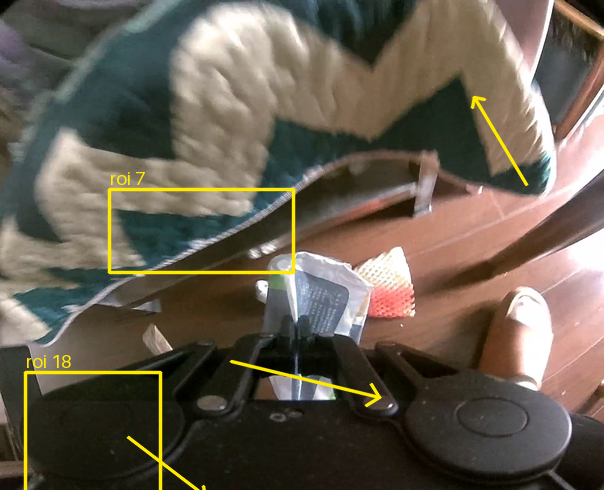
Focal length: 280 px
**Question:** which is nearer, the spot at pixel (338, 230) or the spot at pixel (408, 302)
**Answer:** spot at pixel (408, 302)

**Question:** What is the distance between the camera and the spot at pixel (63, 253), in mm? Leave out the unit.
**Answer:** 216

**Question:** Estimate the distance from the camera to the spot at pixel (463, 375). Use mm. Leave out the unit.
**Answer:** 61

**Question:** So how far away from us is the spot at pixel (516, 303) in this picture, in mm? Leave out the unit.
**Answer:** 320

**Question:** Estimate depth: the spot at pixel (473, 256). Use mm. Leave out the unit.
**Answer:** 385

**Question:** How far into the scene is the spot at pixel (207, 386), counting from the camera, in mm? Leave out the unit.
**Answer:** 62

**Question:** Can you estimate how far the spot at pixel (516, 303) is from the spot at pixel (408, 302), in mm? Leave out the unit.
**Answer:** 177

